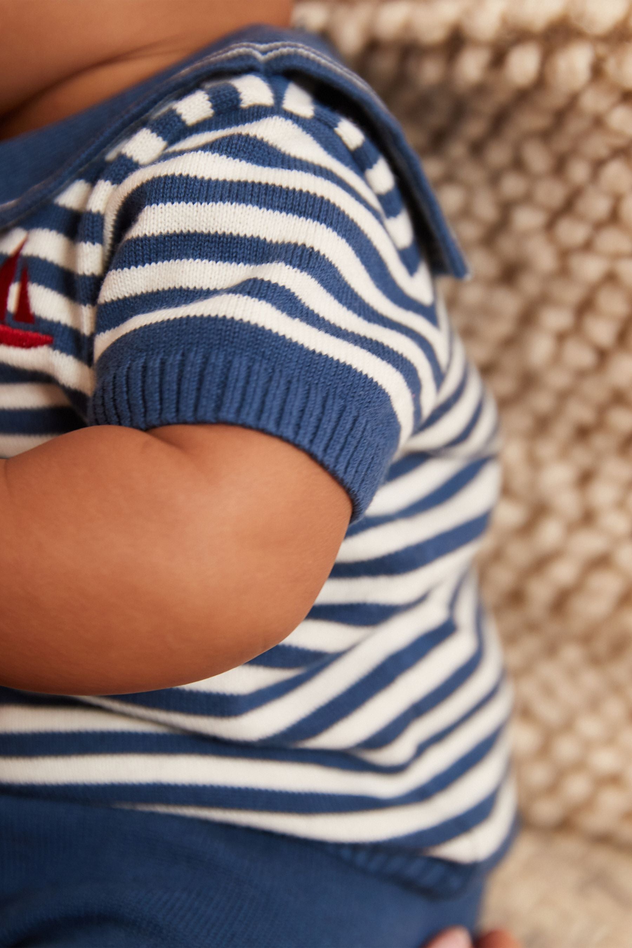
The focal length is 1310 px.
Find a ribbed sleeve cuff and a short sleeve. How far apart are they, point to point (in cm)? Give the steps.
Ribbed sleeve cuff: at (252, 407), depth: about 31.9 cm
Short sleeve: at (270, 296), depth: about 32.6 cm
Offset in the image plane: about 2.8 cm
Depth offset = 32.6 - 31.9 = 0.7 cm
Total distance = sqrt(offset in the image plane^2 + depth offset^2) = sqrt(2.8^2 + 0.7^2) = 2.9 cm
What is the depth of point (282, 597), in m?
0.330
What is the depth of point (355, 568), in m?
0.407
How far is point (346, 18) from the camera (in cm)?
43.3
